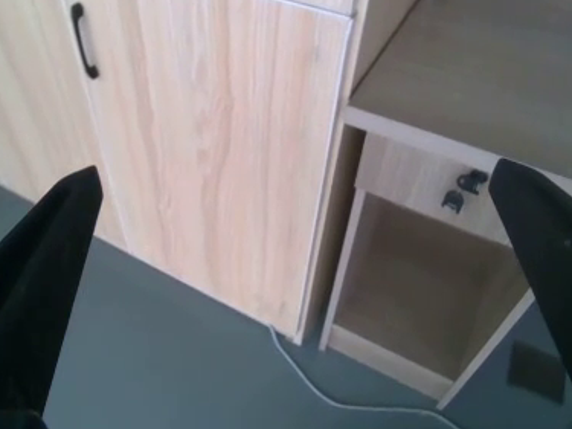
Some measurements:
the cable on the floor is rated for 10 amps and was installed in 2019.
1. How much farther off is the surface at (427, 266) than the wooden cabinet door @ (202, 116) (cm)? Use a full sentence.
The surface at (427, 266) sits deeper in the scene than the wooden cabinet door @ (202, 116), by 37.2 cm.
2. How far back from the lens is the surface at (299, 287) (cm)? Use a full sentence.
Judging by eye, the surface at (299, 287) is 95.7 cm from the camera.
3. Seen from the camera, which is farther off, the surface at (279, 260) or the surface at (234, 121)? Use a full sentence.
When the surface at (279, 260) and the surface at (234, 121) are compared by camera distance, the farther is the surface at (279, 260).
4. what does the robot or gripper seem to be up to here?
probably approaching the furniture, maybe to open something
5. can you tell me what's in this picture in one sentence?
a gripper's two dark fingers frame a view of light wood-look cabinets, with an open compartment on the right and a pale cable on the floor.
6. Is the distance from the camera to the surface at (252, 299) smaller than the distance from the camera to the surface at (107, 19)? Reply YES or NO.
NO
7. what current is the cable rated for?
10 amps
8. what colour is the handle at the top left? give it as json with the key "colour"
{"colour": "black"}
